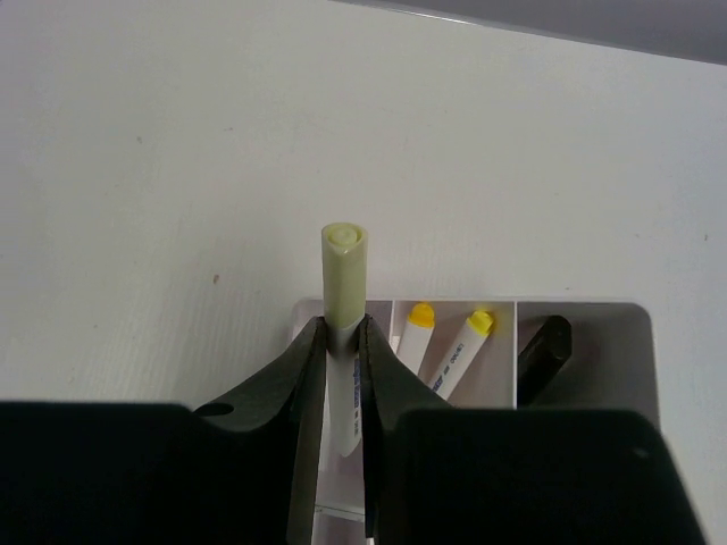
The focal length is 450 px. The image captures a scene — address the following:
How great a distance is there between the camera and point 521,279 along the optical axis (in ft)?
1.04

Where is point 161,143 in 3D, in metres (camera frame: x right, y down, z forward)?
(-0.146, -0.098, 0.319)

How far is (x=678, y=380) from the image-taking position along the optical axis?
1.015ft

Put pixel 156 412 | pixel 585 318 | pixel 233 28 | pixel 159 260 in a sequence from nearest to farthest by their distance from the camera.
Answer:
pixel 156 412 → pixel 585 318 → pixel 159 260 → pixel 233 28

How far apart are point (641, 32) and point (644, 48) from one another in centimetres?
1.6

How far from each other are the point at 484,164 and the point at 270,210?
16.5 centimetres

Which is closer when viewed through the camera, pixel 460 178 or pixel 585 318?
pixel 585 318

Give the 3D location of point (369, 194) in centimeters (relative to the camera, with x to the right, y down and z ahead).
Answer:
(0.4, -6.2, 32.4)

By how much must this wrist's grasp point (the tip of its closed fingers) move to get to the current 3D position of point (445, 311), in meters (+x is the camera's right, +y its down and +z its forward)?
(0.046, -0.001, 0.064)

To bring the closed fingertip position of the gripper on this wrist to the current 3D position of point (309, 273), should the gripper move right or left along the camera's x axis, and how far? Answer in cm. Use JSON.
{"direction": "left", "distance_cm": 3.1}

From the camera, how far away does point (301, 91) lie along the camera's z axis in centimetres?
34.2

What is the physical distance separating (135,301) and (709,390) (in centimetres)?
39.7

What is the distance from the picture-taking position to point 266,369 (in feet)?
0.33

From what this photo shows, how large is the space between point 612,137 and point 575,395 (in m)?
0.25

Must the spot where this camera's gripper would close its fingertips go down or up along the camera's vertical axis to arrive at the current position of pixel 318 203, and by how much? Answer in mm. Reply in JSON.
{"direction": "up", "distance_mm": 70}

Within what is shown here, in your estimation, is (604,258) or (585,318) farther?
(604,258)

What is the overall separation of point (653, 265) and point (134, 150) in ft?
1.28

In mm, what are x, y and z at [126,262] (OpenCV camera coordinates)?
(-158, -11, 294)

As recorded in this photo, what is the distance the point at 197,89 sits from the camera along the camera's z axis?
1.095 feet

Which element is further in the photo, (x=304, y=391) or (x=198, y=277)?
(x=198, y=277)

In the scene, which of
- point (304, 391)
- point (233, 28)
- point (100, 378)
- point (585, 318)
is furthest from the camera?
point (233, 28)

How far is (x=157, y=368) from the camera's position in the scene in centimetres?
27.8

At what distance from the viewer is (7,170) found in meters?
0.30

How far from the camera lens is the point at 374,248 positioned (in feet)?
1.03

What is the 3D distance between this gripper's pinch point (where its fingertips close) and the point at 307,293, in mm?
154

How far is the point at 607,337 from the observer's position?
0.640ft

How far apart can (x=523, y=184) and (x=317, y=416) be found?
0.941 ft
